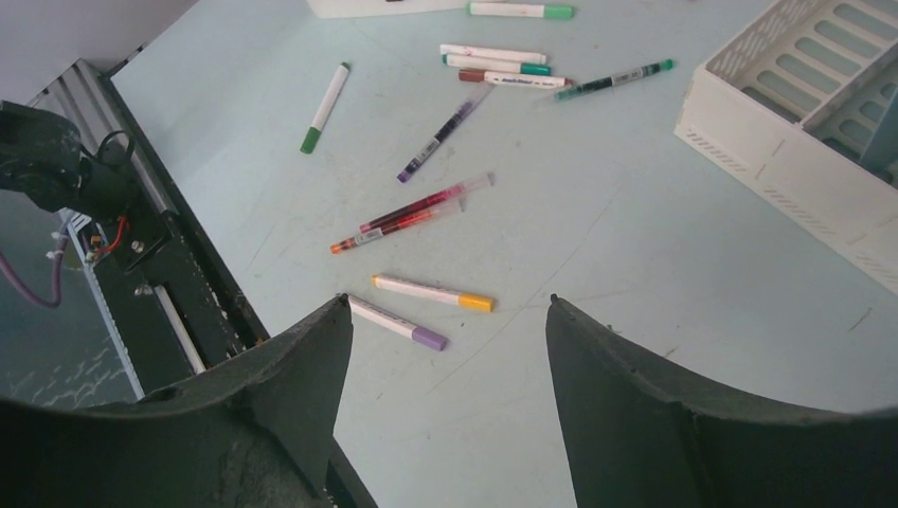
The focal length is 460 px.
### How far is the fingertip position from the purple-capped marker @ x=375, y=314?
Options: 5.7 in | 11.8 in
11.8 in

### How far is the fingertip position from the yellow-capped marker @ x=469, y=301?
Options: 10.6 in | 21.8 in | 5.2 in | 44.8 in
10.6 in

